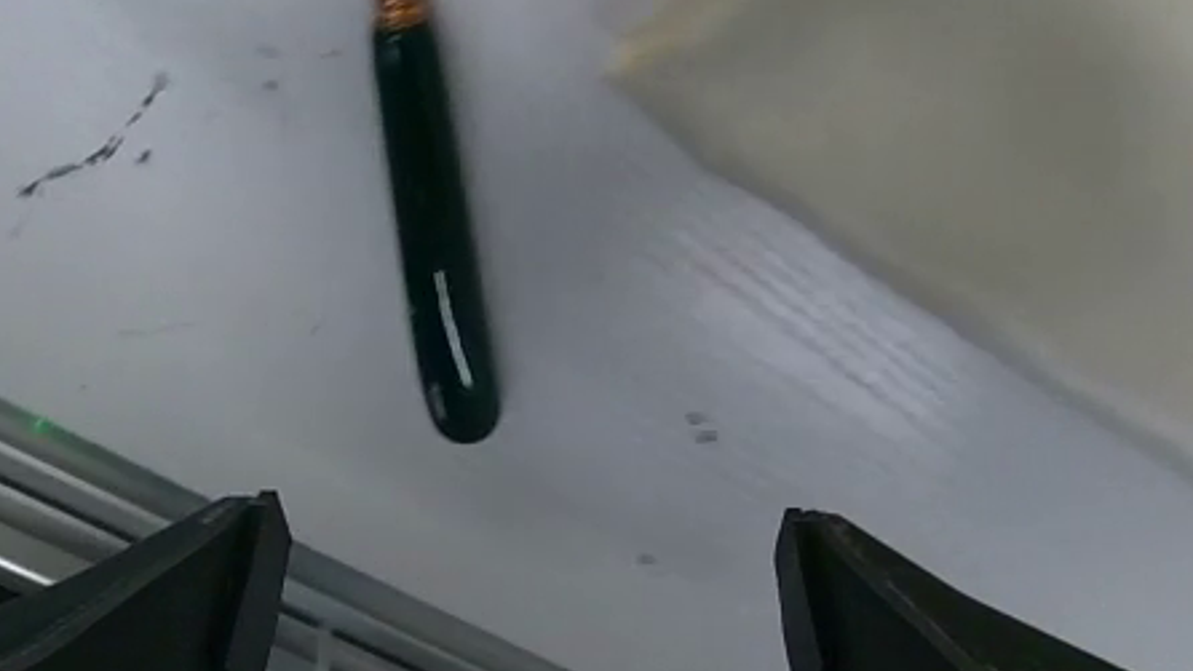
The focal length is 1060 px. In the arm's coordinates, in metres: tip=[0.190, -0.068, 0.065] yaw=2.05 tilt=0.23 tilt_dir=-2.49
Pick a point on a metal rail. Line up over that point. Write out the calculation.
Metal rail: at (517, 669)
Spot straight below the gripper: (549, 305)
Gap right in the image ≈ -0.008 m
Gap up in the image ≈ -0.112 m
Image right, in the arm's axes = (cos(yaw), sin(yaw)) = (cos(2.05), sin(2.05)) = (-0.461, 0.887)
Image up, in the arm's axes = (-sin(yaw), cos(yaw)) = (-0.887, -0.461)
Move = gap right * image right + gap up * image up = -0.008 * (-0.461, 0.887) + (-0.112) * (-0.887, -0.461) = (0.103, 0.045) m
Goal = tip + move = (0.190, -0.068) + (0.103, 0.045) = (0.293, -0.023) m
Distance to move = sqrt(0.103^2 + 0.045^2) = 0.112 m
Lined up before moving (within 0.02 m)? 0.112 >= 0.02, so no
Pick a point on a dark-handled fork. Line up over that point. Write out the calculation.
Dark-handled fork: at (437, 241)
Spot straight below the gripper: (549, 305)
Gap right in the image ≈ -0.019 m
Gap up in the image ≈ 0.016 m
Image right, in the arm's axes = (cos(yaw), sin(yaw)) = (cos(2.05), sin(2.05)) = (-0.461, 0.887)
Image up, in the arm's axes = (-sin(yaw), cos(yaw)) = (-0.887, -0.461)
Move = gap right * image right + gap up * image up = -0.019 * (-0.461, 0.887) + 0.016 * (-0.887, -0.461) = (-0.005, -0.024) m
Goal = tip + move = (0.190, -0.068) + (-0.005, -0.024) = (0.185, -0.092) m
Distance to move = sqrt((-0.005)^2 + (-0.024)^2) = 0.025 m
Lined up before moving (within 0.02 m)? 0.025 >= 0.02, so no
